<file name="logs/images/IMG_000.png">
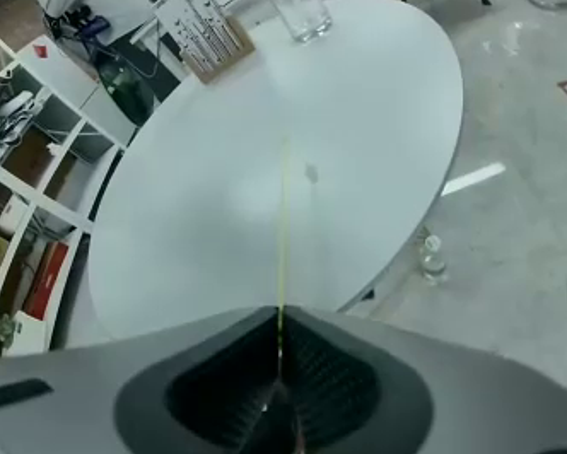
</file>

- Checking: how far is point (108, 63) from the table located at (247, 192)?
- ~1.319 m
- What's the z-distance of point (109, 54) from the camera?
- ~0.861 m
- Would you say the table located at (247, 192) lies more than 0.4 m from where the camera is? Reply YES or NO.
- NO
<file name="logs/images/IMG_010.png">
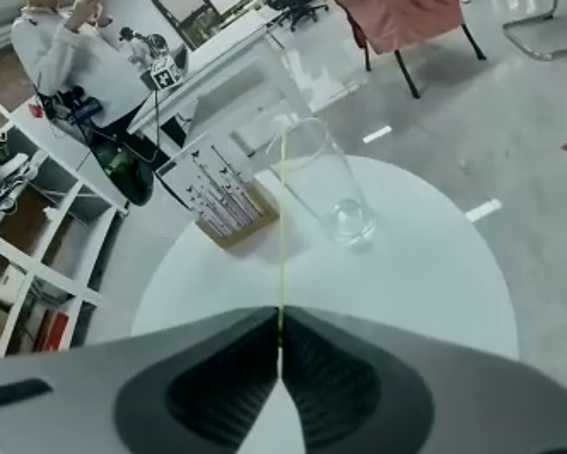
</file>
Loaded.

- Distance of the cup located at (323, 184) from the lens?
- ~0.214 m
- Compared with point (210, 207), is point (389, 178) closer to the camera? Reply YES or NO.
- YES
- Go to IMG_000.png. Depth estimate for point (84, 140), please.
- ~2.205 m
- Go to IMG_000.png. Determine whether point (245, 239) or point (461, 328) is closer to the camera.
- Point (245, 239)
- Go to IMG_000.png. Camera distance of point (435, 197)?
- ~0.119 m
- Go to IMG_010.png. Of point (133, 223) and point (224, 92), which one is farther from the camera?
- Point (133, 223)
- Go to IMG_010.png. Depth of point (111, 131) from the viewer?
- ~0.939 m
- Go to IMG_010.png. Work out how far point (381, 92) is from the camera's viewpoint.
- ~1.402 m
